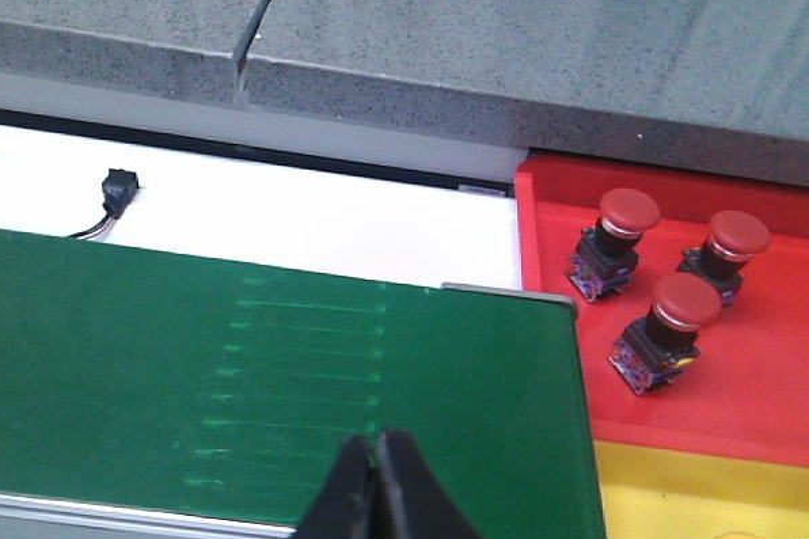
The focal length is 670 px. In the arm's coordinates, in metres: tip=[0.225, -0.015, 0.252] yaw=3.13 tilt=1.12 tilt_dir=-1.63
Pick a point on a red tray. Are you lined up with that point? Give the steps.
Red tray: at (737, 403)
Where the gripper would land if lowered straight down: below the image
Offset right in the image ≈ 0.248 m
Offset up in the image ≈ 0.189 m
Image right, in the arm's axes = (cos(yaw), sin(yaw)) = (cos(3.13), sin(3.13)) = (-1.000, 0.012)
Image up, in the arm's axes = (-sin(yaw), cos(yaw)) = (-0.012, -1.000)
Move = offset right × image right + offset up × image up = 0.248 × (-1.000, 0.012) + 0.189 × (-0.012, -1.000) = (-0.250, -0.186) m
Target = tip + move = (0.225, -0.015) + (-0.250, -0.186) = (-0.025, -0.201) m
Length of the move = √((-0.250)² + (-0.186)²) = 0.312 m
Lined up (within 0.02 m)? 0.312 ≥ 0.02, so no
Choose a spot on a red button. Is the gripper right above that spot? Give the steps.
Red button: at (737, 231)
Where the gripper would land if lowered straight down: below the image
Offset right in the image ≈ 0.239 m
Offset up in the image ≈ 0.264 m
Image right, in the arm's axes = (cos(yaw), sin(yaw)) = (cos(3.13), sin(3.13)) = (-1.000, 0.012)
Image up, in the arm's axes = (-sin(yaw), cos(yaw)) = (-0.012, -1.000)
Move = offset right × image right + offset up × image up = 0.239 × (-1.000, 0.012) + 0.264 × (-0.012, -1.000) = (-0.242, -0.261) m
Target = tip + move = (0.225, -0.015) + (-0.242, -0.261) = (-0.017, -0.276) m
Length of the move = √((-0.242)² + (-0.261)²) = 0.356 m
Lined up (within 0.02 m)? 0.356 ≥ 0.02, so no
